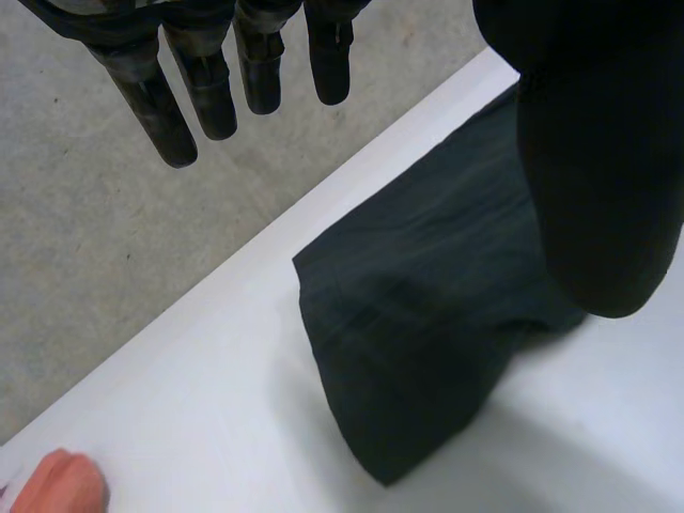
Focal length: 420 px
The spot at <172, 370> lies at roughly 443 millimetres from the camera.
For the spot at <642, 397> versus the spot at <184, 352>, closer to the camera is the spot at <642, 397>.
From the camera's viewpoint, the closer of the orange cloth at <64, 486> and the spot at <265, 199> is the orange cloth at <64, 486>.
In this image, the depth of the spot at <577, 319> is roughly 212 millimetres.
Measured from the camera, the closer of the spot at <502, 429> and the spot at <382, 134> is the spot at <502, 429>.
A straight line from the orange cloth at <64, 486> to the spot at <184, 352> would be 170 millimetres long.
